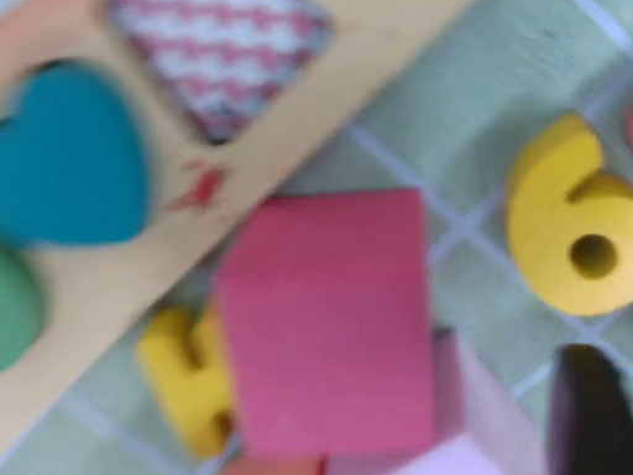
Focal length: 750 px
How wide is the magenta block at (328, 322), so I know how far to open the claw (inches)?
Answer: 1.4 inches
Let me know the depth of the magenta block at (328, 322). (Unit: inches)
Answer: 5.0 inches
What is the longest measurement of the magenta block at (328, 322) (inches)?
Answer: 2.0 inches
